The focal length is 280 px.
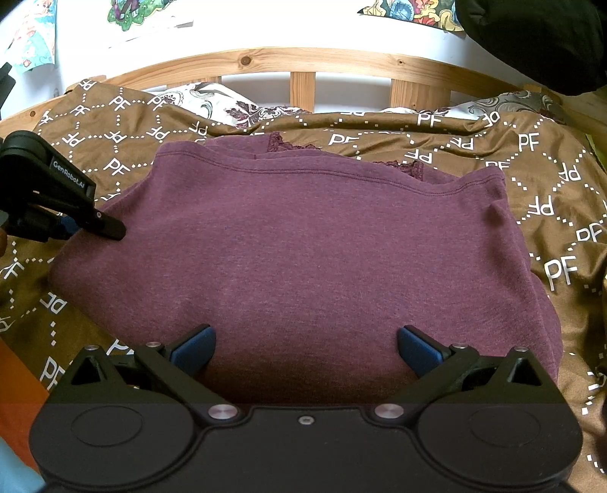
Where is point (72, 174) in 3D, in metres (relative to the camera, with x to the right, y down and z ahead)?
(-0.169, -0.062, 0.144)

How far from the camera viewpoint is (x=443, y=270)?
0.627 ft

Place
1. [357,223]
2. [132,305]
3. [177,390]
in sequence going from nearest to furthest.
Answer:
[177,390] < [132,305] < [357,223]

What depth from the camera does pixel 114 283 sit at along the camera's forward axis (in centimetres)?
16.5

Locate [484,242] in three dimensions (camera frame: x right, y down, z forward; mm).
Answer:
(145, -15, 199)

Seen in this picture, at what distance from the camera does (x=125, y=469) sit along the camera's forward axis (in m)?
0.032

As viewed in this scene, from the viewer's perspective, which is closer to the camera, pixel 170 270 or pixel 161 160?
pixel 170 270

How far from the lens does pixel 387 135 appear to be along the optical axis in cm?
31.7

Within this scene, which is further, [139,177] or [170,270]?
[139,177]

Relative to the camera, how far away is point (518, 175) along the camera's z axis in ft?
0.827

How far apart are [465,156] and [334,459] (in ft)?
1.198

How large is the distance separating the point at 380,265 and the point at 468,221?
0.103m

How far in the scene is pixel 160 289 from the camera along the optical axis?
163 millimetres

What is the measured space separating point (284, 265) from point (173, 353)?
0.368ft

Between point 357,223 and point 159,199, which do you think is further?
point 159,199

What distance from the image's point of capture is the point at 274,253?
20.3 centimetres

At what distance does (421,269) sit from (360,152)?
17.5 cm

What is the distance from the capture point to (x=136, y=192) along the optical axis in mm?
257

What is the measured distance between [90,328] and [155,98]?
1.358 feet

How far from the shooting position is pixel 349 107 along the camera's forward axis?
0.503 metres

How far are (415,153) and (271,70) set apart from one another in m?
0.332

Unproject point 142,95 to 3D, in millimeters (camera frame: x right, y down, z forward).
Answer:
(-288, -289, 369)

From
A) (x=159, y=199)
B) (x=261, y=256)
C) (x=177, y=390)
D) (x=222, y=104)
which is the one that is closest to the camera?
(x=177, y=390)
